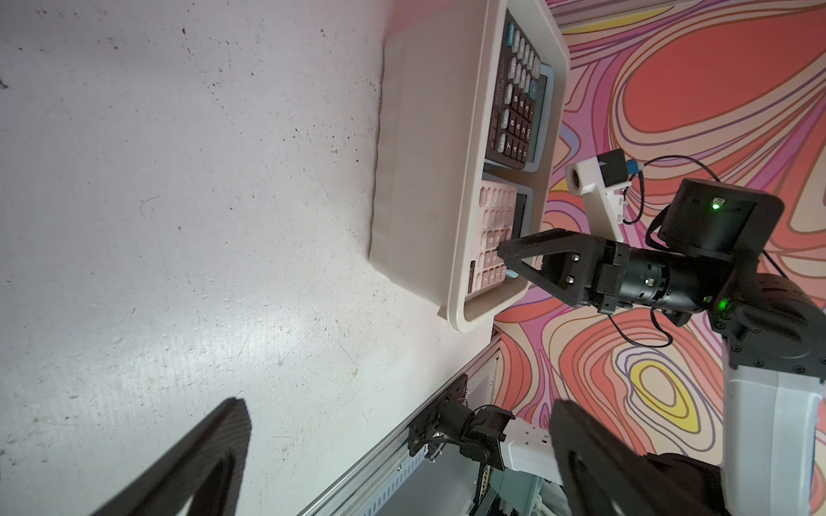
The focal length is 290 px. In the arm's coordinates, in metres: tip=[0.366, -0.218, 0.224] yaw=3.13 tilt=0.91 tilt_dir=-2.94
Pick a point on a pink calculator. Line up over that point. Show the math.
Pink calculator: pixel (497, 194)
Where the gripper would land: (200, 271)
Gap right in the picture ≈ 0.244 m
Gap up in the picture ≈ 0.042 m
Picture right, in the arm's axes = (cos(yaw), sin(yaw)) = (cos(3.13), sin(3.13)) = (-1.000, 0.012)
Picture up, in the arm's axes = (-sin(yaw), cos(yaw)) = (-0.012, -1.000)
Move = gap right × picture right + gap up × picture up = 0.244 × (-1.000, 0.012) + 0.042 × (-0.012, -1.000) = (-0.245, -0.039) m
Target = tip + move = (0.366, -0.218) + (-0.245, -0.039) = (0.121, -0.257) m
Length of the move = √((-0.245)² + (-0.039)²) = 0.248 m
Lined up before moving (within 0.02 m)? 0.248 ≥ 0.02, so no
